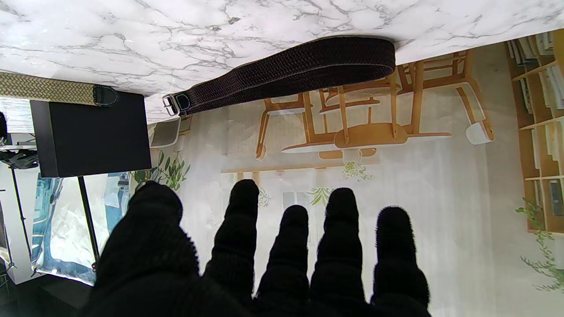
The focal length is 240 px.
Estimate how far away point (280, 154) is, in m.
0.723
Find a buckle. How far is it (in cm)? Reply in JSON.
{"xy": [175, 100], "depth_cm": 47.6}
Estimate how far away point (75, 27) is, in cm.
22.7
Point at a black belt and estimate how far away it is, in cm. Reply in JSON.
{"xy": [337, 60], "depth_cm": 28.9}
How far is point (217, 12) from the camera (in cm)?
22.4
